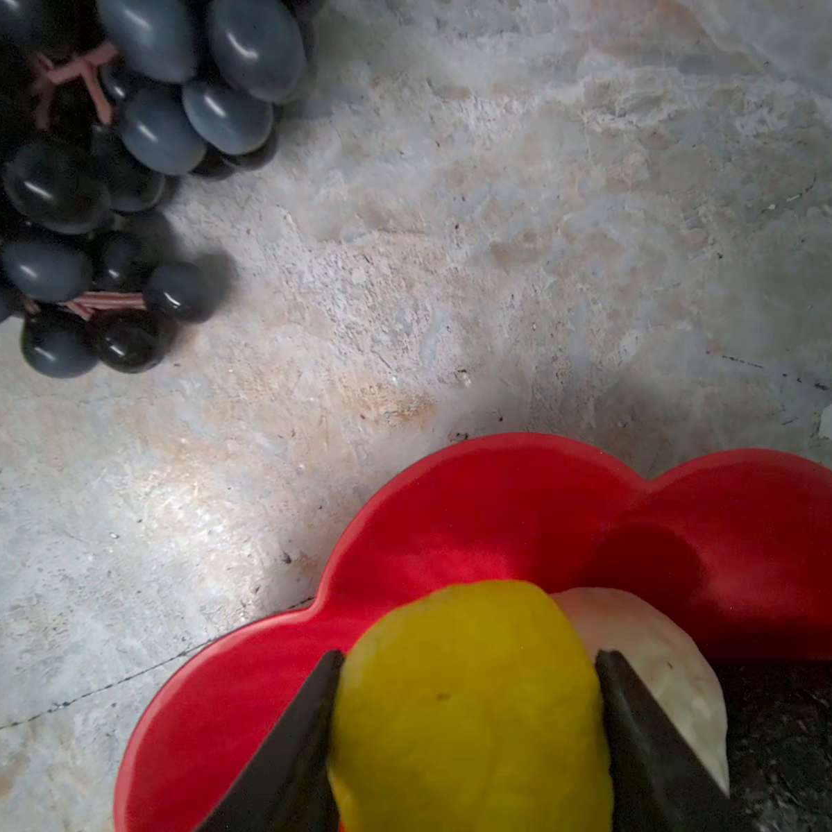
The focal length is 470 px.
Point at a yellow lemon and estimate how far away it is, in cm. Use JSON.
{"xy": [468, 730], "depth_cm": 6.9}
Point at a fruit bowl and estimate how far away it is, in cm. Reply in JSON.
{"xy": [751, 545], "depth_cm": 14.1}
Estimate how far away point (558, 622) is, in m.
0.084
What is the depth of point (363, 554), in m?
0.117
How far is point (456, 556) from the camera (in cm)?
13.5
